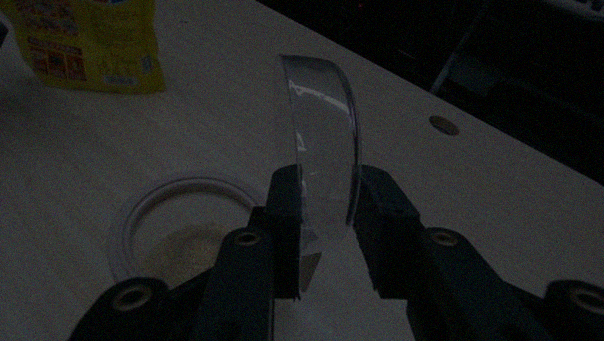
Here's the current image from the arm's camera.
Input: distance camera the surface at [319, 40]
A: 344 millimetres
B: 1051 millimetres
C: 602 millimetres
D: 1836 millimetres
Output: C
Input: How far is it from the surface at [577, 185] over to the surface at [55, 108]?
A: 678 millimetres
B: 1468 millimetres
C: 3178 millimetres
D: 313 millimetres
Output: A
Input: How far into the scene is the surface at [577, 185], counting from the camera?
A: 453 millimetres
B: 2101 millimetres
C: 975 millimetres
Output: A
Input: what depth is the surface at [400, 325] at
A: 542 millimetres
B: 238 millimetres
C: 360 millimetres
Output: B
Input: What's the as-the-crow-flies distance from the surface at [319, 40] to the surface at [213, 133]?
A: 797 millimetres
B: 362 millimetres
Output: B
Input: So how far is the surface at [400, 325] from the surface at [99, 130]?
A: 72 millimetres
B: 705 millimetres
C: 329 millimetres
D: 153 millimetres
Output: C
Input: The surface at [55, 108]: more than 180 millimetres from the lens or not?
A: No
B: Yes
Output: B
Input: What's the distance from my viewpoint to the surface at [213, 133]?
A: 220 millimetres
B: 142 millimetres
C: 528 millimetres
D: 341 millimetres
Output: D
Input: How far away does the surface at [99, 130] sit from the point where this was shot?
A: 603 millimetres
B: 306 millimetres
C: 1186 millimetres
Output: B
